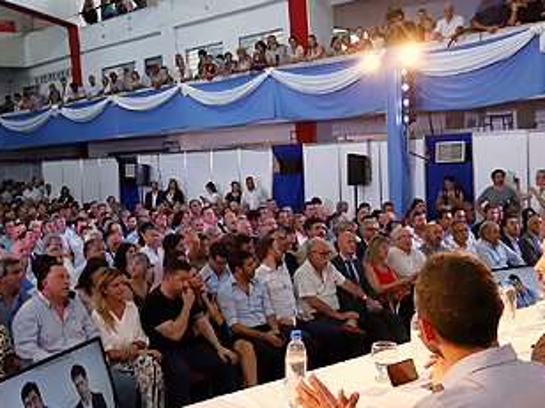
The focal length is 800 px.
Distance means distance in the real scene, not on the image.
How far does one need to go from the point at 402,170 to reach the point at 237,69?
12.6 feet

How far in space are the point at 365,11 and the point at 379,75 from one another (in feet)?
20.8

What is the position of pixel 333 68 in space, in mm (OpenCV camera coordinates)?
(966, -2133, 12807)

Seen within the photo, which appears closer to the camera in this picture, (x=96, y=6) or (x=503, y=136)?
(x=503, y=136)

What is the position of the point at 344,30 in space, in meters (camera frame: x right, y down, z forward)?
(1.65, -3.95, 18.66)

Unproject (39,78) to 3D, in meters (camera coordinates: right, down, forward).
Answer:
(-6.86, -3.68, 23.99)

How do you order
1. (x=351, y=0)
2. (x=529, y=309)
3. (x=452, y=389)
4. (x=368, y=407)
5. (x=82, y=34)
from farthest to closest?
(x=82, y=34)
(x=351, y=0)
(x=529, y=309)
(x=368, y=407)
(x=452, y=389)

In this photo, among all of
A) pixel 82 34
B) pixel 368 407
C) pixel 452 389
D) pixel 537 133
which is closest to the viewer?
pixel 452 389

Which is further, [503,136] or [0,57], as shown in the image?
[0,57]

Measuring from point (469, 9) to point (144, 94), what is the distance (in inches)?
264

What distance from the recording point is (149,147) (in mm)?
20105

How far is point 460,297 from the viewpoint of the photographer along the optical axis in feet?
5.79

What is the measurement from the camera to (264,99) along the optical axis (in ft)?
45.4

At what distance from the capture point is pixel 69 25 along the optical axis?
872 inches

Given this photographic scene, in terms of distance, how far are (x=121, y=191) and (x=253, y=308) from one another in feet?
45.8

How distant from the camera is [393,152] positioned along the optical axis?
1273 centimetres

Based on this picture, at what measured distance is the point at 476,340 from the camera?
1.75 m

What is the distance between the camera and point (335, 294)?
5952mm

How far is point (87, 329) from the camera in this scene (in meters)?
4.52

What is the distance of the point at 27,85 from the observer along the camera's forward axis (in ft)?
81.0

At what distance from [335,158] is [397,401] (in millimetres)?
11771

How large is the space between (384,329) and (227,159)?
10.5 meters
